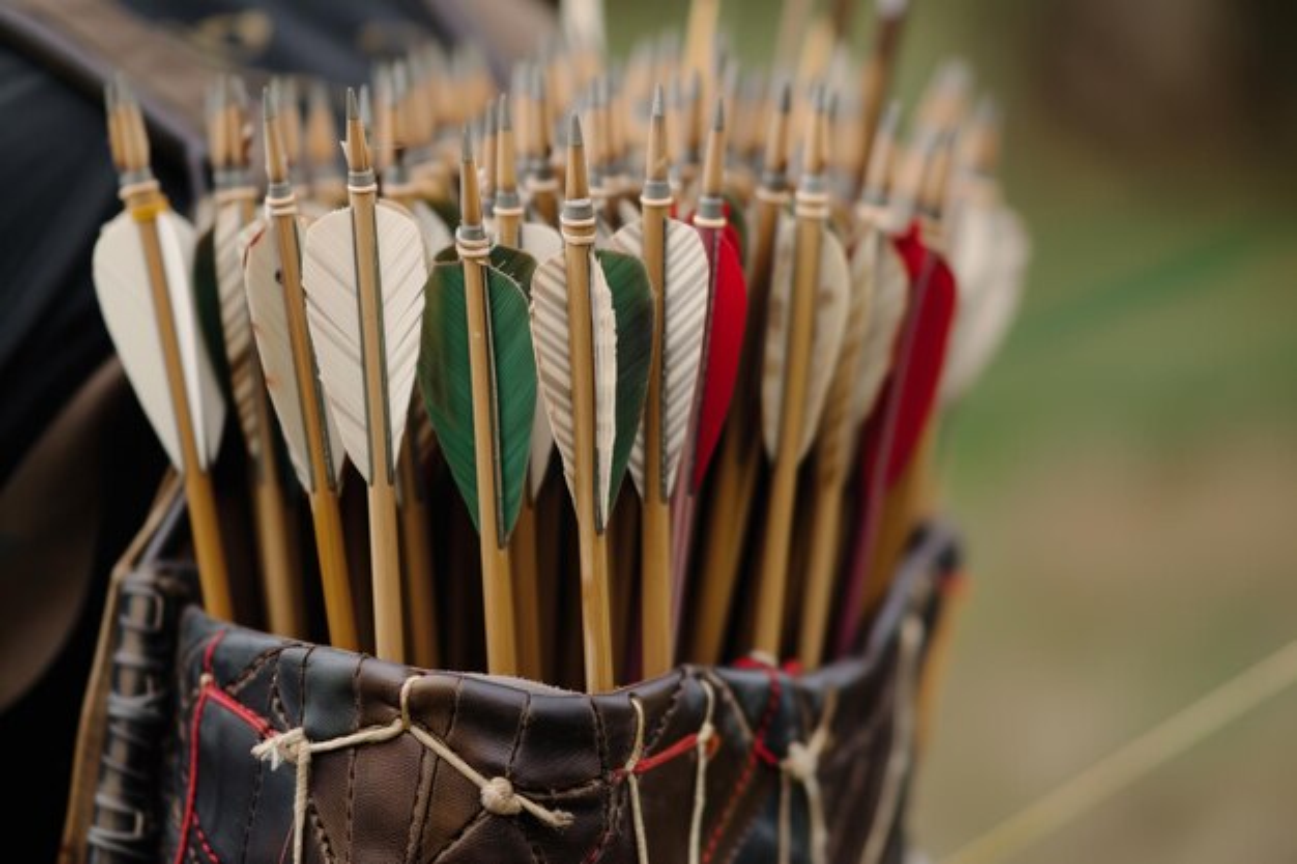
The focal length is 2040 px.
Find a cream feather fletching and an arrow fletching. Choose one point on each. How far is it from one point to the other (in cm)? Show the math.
Cream feather fletching: pixel (349, 330), depth: about 72.4 cm
Arrow fletching: pixel (458, 380), depth: about 72.3 cm
Offset in the image plane: about 4.3 cm
Depth offset = 72.4 - 72.3 = 0.1 cm
Total distance = sqrt(offset in the image plane^2 + depth offset^2) = sqrt(4.3^2 + 0.1^2) = 4.3 cm
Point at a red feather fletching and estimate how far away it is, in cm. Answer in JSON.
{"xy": [719, 347], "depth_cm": 76.6}
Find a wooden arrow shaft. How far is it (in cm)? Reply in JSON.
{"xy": [653, 465], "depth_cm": 75.3}
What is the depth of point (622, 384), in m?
0.729
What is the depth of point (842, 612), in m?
0.914
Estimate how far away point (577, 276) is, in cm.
70.2
